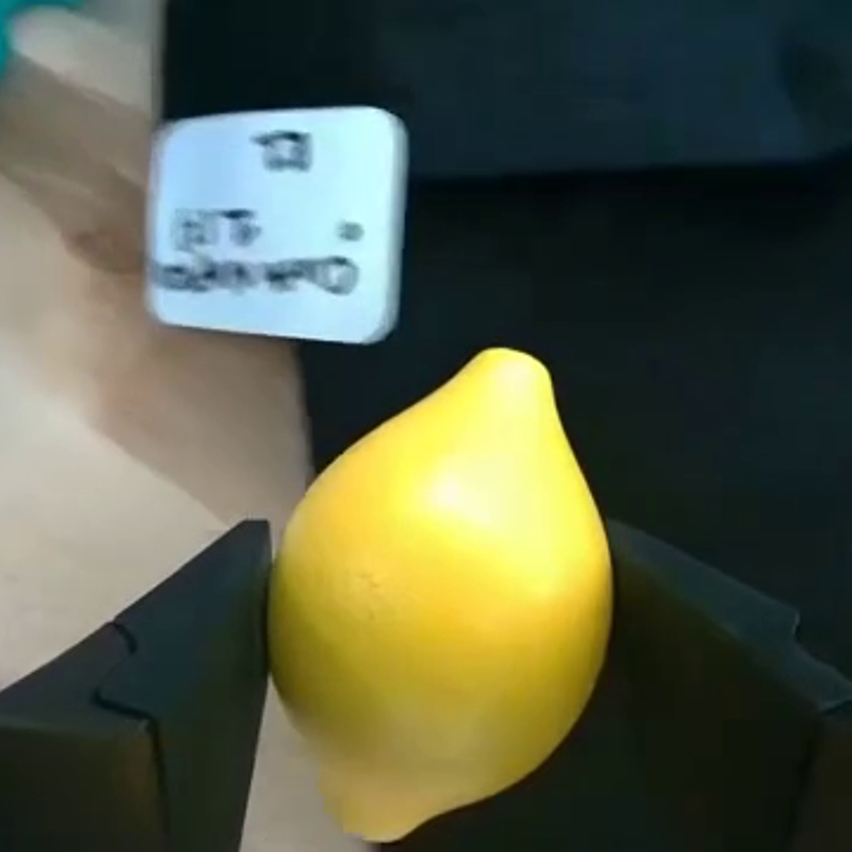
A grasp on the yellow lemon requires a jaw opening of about 4.4 centimeters.
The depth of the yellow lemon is 8.4 centimeters.
